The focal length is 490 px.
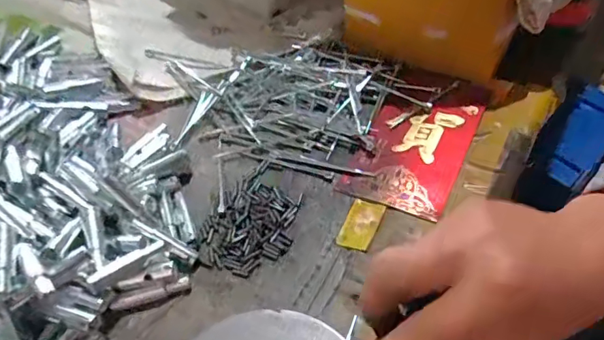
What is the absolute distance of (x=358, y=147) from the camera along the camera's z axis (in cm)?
41.7

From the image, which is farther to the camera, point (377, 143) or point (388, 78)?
point (388, 78)

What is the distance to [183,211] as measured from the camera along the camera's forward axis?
38.9 centimetres

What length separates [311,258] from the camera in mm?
353

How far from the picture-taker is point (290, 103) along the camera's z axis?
458mm

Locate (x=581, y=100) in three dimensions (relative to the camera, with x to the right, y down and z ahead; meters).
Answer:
(0.473, -0.119, 0.781)

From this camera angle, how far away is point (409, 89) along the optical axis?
17.95 inches

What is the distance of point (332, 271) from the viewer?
34.3 cm

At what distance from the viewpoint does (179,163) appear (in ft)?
1.34

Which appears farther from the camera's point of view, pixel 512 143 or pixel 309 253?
pixel 512 143

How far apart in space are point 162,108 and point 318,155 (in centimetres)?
15.5

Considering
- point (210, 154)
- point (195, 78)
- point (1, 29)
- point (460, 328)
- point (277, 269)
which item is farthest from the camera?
point (1, 29)

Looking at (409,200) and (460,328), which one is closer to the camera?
(460,328)

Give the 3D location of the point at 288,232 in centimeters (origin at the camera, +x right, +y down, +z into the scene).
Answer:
(-0.8, 4.7, 37.0)

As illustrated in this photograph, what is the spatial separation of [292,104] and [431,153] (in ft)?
0.44

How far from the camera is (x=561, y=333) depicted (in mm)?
224

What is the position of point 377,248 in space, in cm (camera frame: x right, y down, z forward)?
(5.5, 5.8, 35.4)

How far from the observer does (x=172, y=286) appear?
345 mm

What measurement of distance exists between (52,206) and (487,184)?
1.024 ft

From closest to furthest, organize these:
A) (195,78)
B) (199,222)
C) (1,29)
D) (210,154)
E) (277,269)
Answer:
1. (277,269)
2. (199,222)
3. (210,154)
4. (195,78)
5. (1,29)

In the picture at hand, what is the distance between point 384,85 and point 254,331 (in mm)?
253

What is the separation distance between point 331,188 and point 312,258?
0.218 ft

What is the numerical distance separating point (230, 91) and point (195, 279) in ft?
0.62
